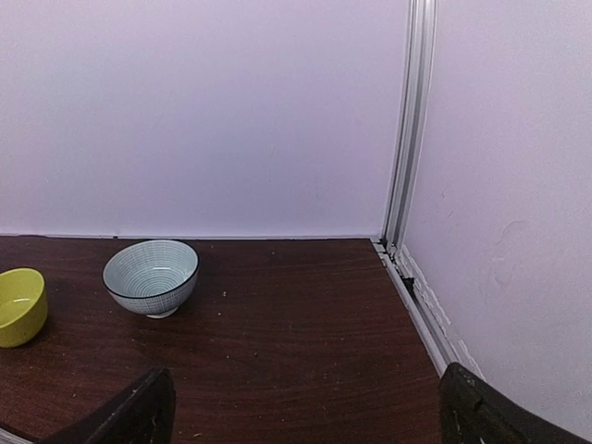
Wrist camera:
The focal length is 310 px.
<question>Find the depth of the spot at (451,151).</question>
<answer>approx. 36.1 cm</answer>
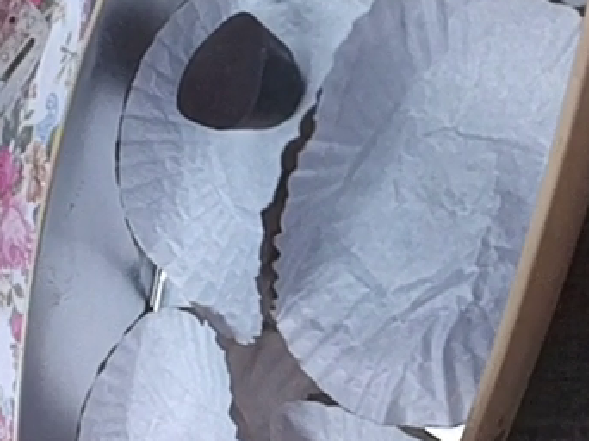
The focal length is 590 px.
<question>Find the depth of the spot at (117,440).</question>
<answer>approx. 17.7 cm</answer>
